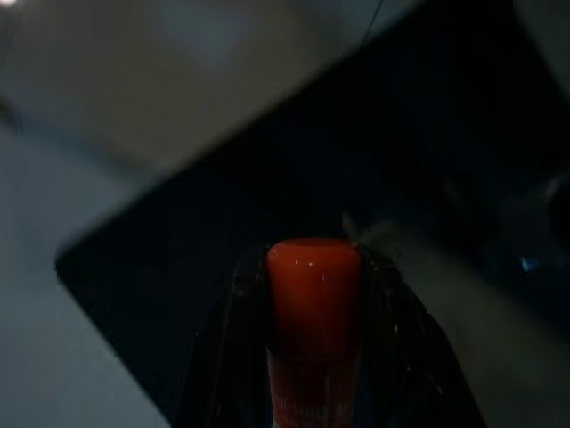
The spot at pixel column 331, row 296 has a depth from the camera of 8.8cm.
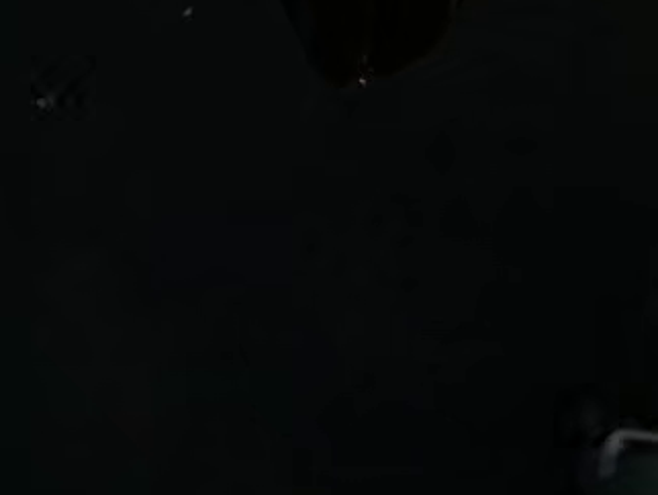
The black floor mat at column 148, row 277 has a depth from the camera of 29.1cm.
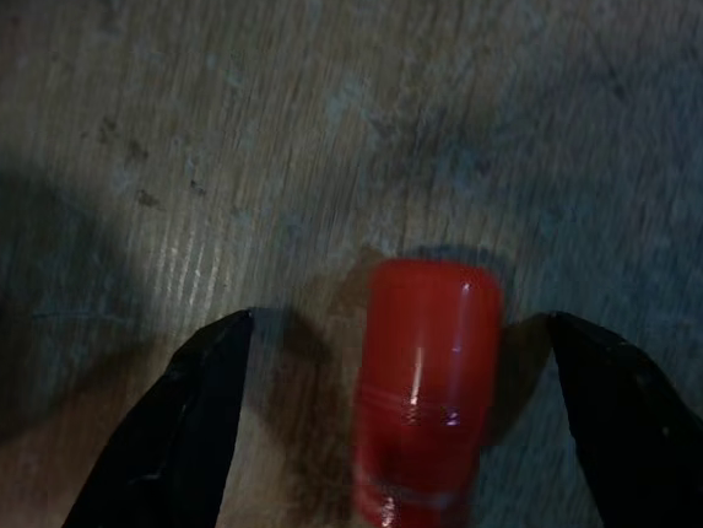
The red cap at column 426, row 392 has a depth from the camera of 8.9cm.
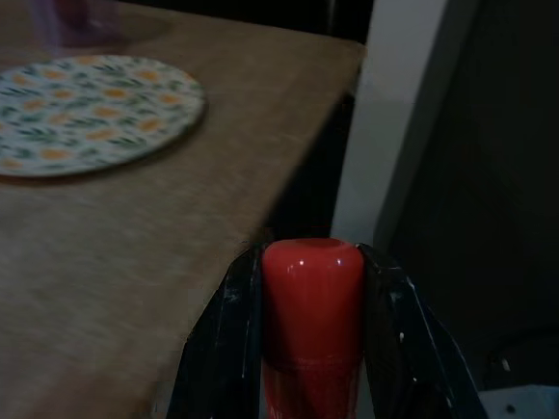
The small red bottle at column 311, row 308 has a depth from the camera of 8.7cm.
